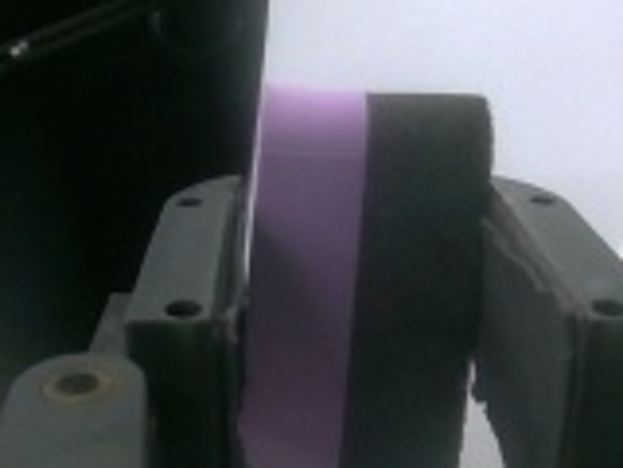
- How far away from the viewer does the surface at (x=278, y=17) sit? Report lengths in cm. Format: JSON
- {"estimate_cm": 35.0}
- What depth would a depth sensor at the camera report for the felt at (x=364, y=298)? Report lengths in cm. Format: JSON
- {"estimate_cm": 9.5}
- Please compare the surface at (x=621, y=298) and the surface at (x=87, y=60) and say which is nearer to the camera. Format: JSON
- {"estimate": "surface at (x=621, y=298)"}
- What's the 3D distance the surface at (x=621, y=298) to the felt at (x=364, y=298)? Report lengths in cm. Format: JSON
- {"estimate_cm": 2.8}
